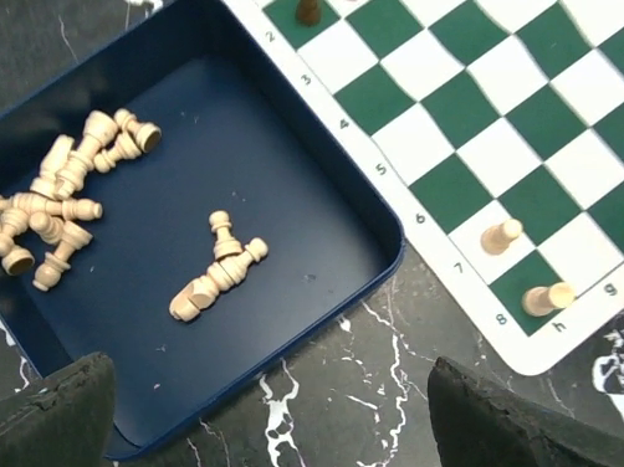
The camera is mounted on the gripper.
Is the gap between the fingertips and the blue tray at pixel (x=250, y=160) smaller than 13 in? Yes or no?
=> Yes
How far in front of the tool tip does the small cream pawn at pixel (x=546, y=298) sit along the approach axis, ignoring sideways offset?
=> 10.5 cm
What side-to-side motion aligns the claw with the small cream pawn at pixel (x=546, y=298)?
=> 14.7 cm to the right
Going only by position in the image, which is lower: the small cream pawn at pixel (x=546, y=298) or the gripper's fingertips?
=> The gripper's fingertips
